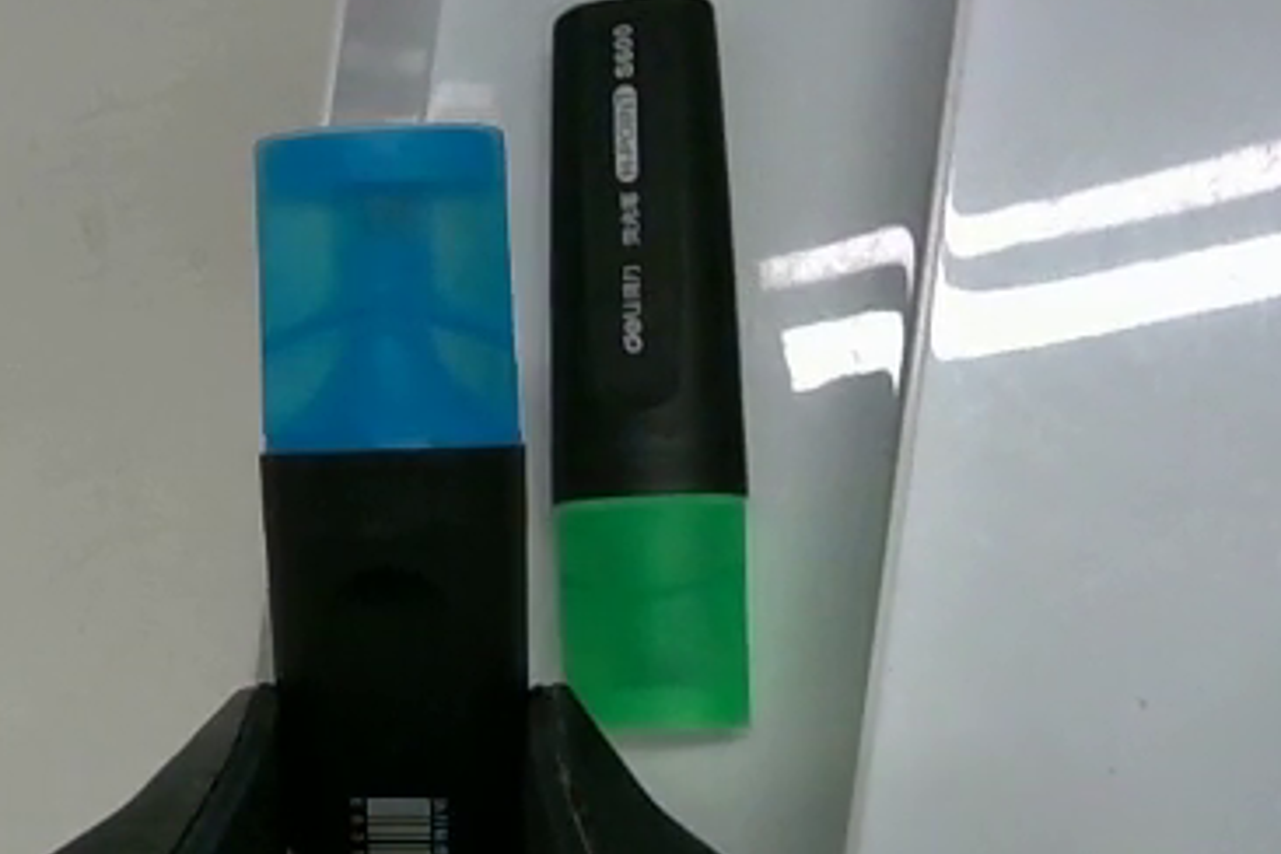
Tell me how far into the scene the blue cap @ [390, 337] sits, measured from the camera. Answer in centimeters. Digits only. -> 13.4
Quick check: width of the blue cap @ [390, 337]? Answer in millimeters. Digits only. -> 25
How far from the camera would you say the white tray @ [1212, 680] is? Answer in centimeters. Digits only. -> 18.2
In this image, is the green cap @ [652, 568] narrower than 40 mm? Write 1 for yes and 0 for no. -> 1
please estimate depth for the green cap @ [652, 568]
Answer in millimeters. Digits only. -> 191
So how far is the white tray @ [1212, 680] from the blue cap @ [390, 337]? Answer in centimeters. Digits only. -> 12.3
